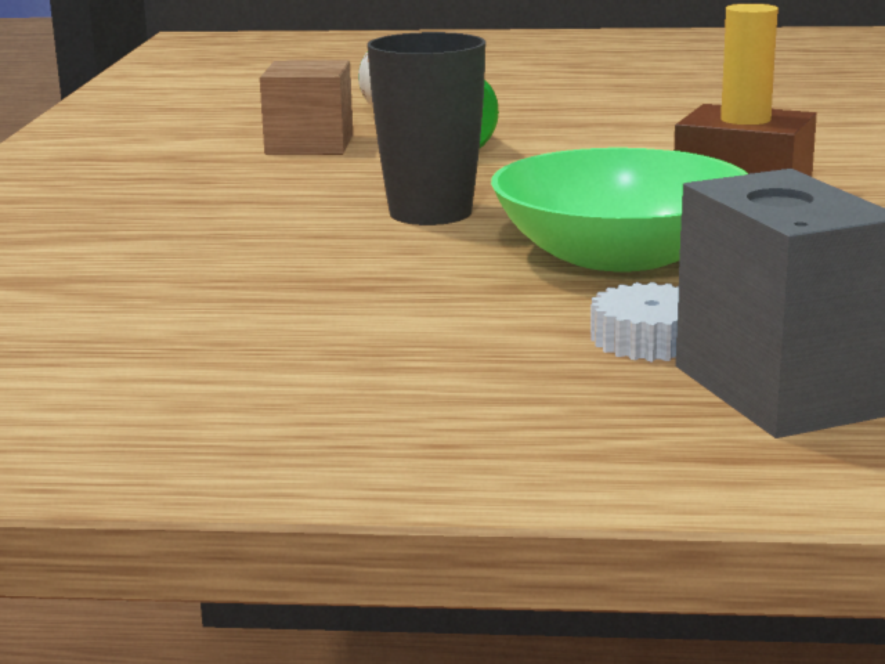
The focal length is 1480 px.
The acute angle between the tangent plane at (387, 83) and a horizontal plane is 86°.
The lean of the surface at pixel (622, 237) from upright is 30°.
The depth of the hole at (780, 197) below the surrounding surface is 0.3 centimetres.
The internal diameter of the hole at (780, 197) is 2.4 centimetres.
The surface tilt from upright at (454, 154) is 6°.
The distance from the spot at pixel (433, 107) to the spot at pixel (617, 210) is 10.8 centimetres.
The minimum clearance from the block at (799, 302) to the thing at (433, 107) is 20.9 centimetres.
